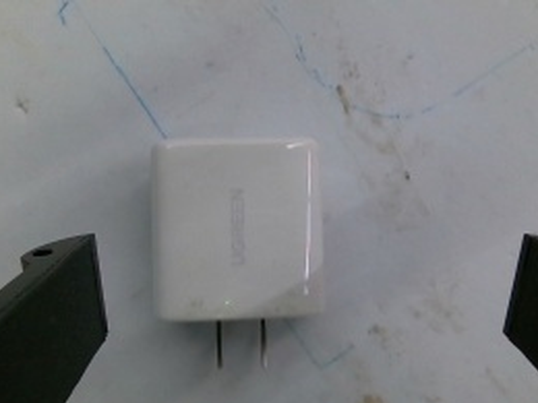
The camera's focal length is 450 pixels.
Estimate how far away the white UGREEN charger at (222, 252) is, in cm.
12.1
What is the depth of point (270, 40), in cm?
14.9
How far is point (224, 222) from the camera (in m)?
0.12
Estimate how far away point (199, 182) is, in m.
0.12
